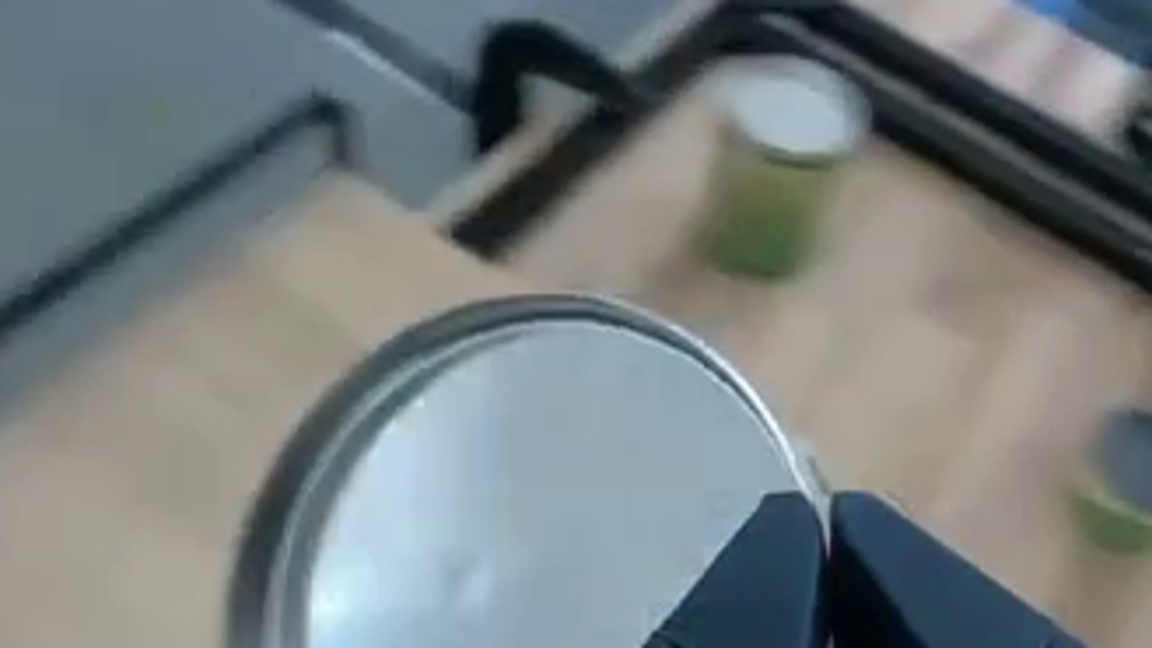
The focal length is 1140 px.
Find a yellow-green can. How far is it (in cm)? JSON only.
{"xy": [793, 106], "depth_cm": 55.4}
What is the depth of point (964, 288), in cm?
63.2
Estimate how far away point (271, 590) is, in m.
0.13
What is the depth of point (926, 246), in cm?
64.4
